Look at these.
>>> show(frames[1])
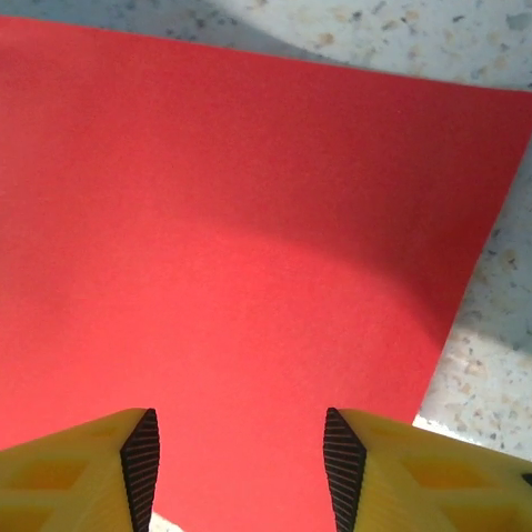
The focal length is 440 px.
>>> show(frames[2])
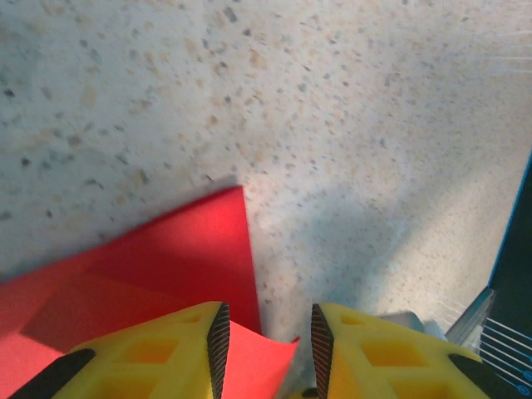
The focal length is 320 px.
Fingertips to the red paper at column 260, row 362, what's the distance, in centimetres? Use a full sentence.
The red paper at column 260, row 362 sits 8.3 cm from the gripper's fingertips.
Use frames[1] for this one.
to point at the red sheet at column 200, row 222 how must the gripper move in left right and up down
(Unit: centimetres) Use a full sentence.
Getting the TCP in line with the red sheet at column 200, row 222 takes 1.2 cm left and 2.6 cm up.
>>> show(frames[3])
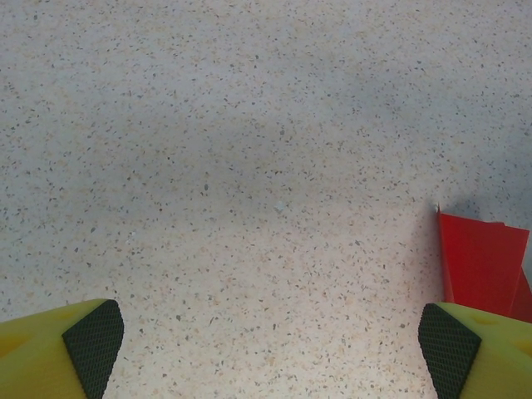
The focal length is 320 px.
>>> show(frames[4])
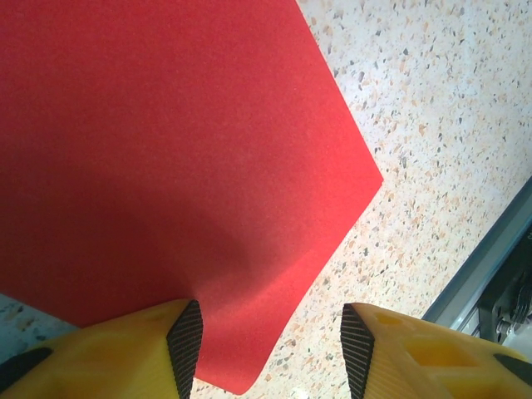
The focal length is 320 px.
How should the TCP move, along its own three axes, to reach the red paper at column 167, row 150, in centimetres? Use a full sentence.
In the tool frame, the red paper at column 167, row 150 is offset from the fingertips by 2.5 cm left, 4.8 cm up and 0.7 cm forward.
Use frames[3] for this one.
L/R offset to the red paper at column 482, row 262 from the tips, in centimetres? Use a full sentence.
The off-center distance of the red paper at column 482, row 262 from the gripper centerline is 17.4 cm right.
